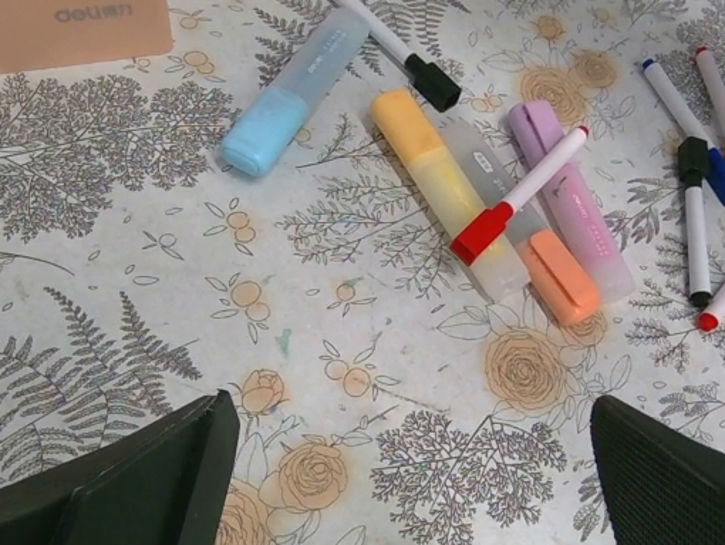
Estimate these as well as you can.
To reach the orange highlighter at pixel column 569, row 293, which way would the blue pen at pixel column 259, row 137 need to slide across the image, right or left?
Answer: Right
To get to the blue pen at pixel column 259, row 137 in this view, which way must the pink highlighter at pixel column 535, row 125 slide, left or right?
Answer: Left
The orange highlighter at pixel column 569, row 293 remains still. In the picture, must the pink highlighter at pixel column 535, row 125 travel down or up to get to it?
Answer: Down
